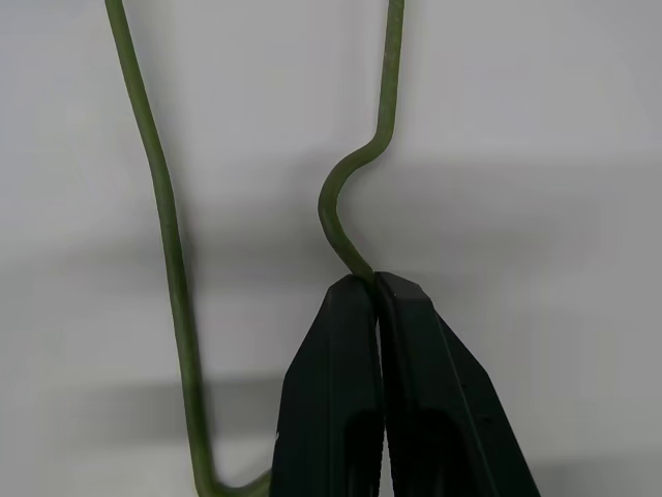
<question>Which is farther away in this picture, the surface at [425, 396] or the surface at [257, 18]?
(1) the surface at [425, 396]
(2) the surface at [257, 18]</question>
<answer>(2)</answer>
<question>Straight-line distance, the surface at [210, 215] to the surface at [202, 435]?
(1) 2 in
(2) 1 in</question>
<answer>(1)</answer>
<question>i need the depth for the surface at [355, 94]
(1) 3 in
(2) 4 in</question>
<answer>(2)</answer>
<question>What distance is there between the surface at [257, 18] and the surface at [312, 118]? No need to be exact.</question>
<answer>1 in.</answer>
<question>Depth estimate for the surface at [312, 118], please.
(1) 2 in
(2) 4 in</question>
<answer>(2)</answer>
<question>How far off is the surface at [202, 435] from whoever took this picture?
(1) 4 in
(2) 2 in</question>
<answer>(1)</answer>
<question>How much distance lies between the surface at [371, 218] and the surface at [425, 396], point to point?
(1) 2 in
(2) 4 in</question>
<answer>(1)</answer>
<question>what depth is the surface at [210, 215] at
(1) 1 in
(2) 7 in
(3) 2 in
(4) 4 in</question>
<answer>(4)</answer>
